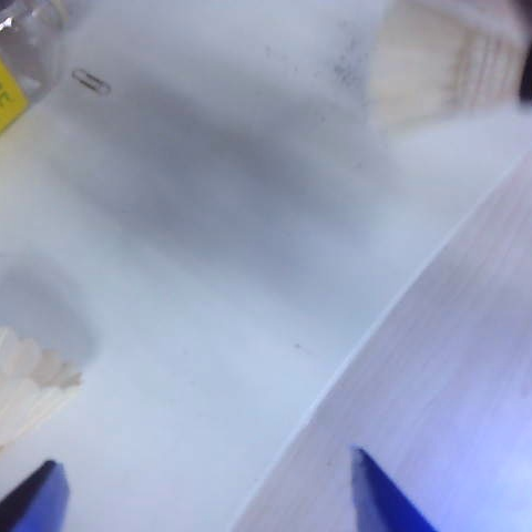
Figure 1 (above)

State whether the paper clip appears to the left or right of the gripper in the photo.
Left.
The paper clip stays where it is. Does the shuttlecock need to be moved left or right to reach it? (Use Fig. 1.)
Left.
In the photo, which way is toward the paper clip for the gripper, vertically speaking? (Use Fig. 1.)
Up.
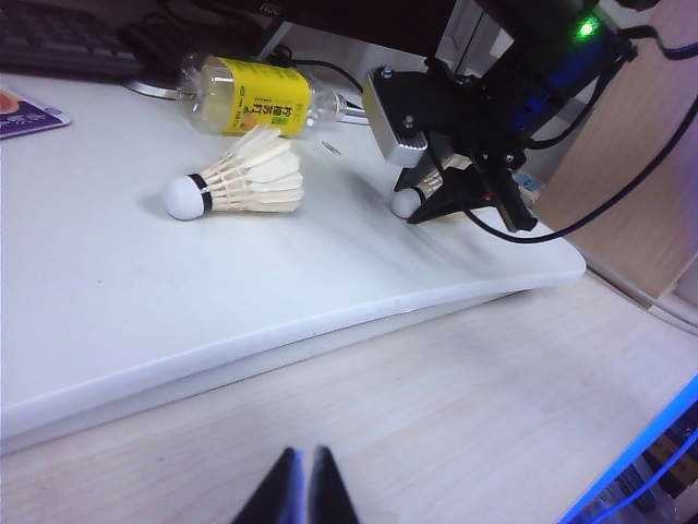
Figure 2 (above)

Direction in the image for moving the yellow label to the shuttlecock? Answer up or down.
Down.
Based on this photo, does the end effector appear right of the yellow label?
Yes.
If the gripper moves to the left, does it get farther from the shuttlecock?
No.
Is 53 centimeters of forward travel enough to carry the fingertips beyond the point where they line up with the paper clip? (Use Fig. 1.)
Yes.
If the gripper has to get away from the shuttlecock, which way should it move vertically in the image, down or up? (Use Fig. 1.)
Down.
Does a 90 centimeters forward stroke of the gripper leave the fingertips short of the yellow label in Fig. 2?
No.
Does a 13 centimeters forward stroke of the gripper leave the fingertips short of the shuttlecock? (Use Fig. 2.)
Yes.
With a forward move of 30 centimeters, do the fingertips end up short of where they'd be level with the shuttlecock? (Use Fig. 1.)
No.
